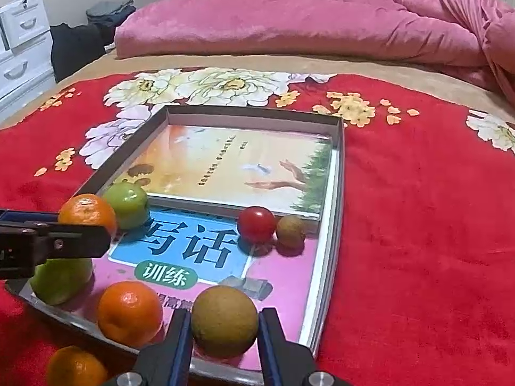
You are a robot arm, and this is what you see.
Q: The small red tomato at pixel [255, 223] — how wide is it in reality?
A: 0.030 m
Q: Using depth, how far is the pink quilt at pixel [465, 24] from the small red tomato at pixel [255, 223]?
A: 0.810 m
Q: What's the camera depth reading for the pink quilt at pixel [465, 24]?
A: 0.513 m
